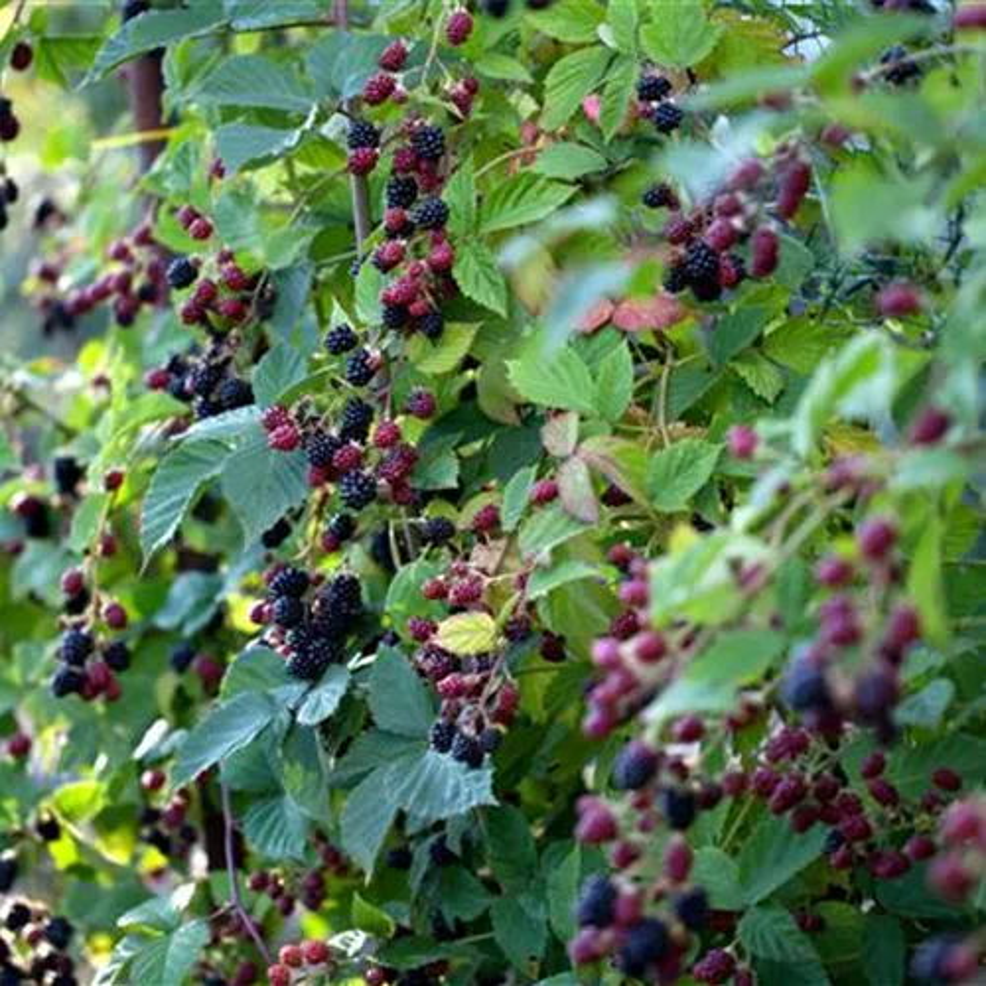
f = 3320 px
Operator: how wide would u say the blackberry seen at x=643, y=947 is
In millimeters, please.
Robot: 16 mm
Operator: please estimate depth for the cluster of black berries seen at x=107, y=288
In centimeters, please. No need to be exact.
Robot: 221 cm
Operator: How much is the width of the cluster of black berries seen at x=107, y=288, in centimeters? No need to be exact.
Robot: 6 cm
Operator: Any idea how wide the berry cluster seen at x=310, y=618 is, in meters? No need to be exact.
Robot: 0.05 m
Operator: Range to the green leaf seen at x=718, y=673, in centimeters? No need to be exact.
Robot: 124 cm
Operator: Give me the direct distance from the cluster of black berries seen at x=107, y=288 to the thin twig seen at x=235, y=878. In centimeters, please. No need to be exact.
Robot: 50 cm
